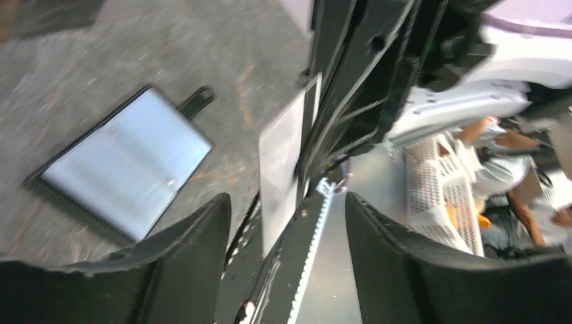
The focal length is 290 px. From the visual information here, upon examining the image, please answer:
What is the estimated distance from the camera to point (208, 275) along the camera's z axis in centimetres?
10.6

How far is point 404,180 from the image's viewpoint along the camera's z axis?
2.633 feet

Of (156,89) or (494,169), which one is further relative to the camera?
(494,169)

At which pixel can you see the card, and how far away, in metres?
(280,163), 0.128 metres

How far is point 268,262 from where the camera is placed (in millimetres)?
378

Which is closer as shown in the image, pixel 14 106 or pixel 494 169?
pixel 14 106

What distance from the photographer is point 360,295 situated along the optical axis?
117 mm

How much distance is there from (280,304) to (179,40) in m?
0.371

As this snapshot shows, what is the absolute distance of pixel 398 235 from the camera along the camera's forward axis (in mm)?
90

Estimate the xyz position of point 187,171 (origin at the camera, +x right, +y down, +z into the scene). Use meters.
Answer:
(-0.116, 0.010, 0.328)

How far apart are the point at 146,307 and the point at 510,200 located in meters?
3.090

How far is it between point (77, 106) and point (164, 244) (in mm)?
264

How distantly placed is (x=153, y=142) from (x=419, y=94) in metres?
0.353

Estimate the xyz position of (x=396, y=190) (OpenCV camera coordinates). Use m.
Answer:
(0.272, 0.070, 0.750)

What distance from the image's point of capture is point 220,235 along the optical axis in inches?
4.98

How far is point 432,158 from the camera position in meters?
0.768

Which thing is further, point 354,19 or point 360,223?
point 354,19

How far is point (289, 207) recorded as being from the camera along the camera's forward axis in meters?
0.165
